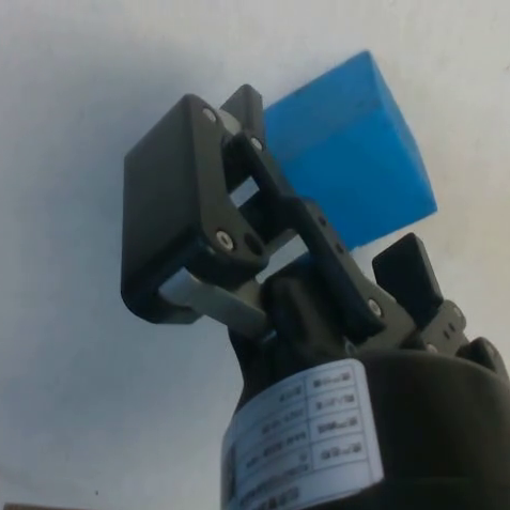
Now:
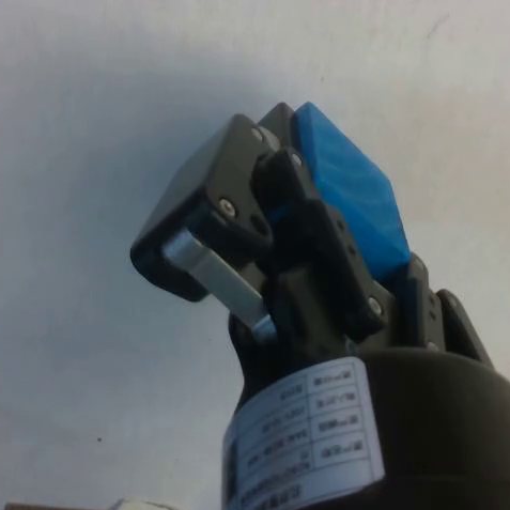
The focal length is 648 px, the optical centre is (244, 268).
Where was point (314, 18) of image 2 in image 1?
[376, 40]
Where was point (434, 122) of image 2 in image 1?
[506, 163]
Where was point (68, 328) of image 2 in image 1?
[70, 372]
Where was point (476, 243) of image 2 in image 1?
out of view
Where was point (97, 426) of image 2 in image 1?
[98, 473]
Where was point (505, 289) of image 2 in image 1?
out of view
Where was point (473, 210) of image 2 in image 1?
out of view
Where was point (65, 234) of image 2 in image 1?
[70, 273]
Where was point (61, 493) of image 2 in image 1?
out of view
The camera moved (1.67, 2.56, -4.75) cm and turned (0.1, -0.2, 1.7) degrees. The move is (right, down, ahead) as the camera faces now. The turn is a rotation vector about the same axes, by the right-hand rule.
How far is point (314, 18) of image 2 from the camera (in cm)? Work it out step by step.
Same point in image 1: (376, 40)
Lens distortion: small
Without the rotation = (376, 40) rotated by (-0.1, 0.2, -1.7) degrees = (371, 37)
Parallax in x = 371 - 314 = 57 px
Pixels from centre = 371 - 244 = 127 px
Depth = (focal length · move right - pixels from centre · move ahead) / parallax = (648 · 1.67 - 127 · (-4.75)) / 57 = (1082.16 - (-603.25)) / 57 = 1685.41 / 57 = 29.6 cm
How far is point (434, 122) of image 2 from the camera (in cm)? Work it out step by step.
Same point in image 1: (506, 163)
Lens distortion: small
Without the rotation = (506, 163) rotated by (-0.1, 0.2, -1.7) degrees = (505, 156)
Parallax in x = 505 - 434 = 71 px
Pixels from centre = 505 - 244 = 261 px
Depth = (focal length · move right - pixels from centre · move ahead) / parallax = (648 · 1.67 - 261 · (-4.75)) / 71 = (1082.16 - (-1239.75)) / 71 = 2321.91 / 71 = 32.7 cm
